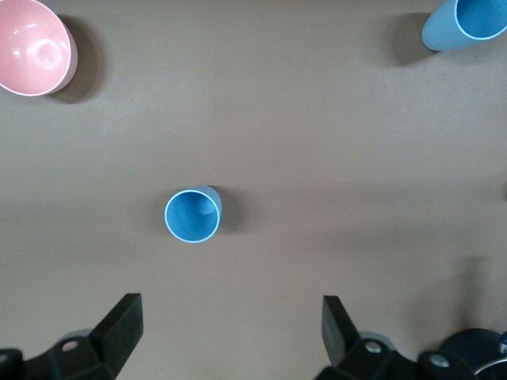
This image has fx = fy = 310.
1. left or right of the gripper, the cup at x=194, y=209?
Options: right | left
left
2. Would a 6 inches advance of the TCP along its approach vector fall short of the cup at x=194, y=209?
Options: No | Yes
Yes
